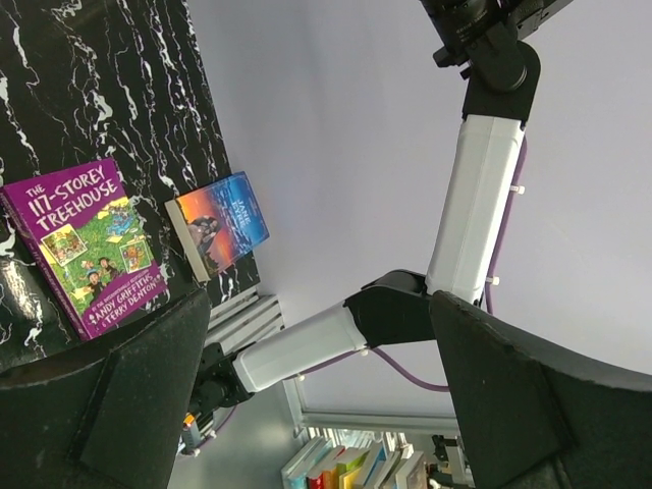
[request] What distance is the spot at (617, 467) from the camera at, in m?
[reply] 0.061 meters
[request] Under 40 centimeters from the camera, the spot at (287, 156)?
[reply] Nope
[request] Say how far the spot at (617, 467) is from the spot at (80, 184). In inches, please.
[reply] 22.3 inches
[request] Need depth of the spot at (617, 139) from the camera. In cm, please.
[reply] 57.7 centimeters
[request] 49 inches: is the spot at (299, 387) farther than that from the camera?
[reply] Nope
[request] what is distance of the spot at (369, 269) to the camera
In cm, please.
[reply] 78.4 centimeters
